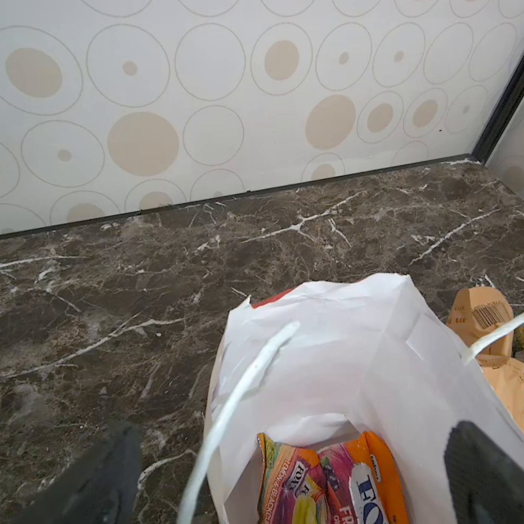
Prompt: Would moving right or moving left take the gripper away from the paper bag at pixel (368, 368)?
Response: Left.

Prompt: Would a 96 millimetres advance along the gripper axis move the fingertips beyond the level of the paper bag at pixel (368, 368)? Reply YES or NO.
Response: NO.

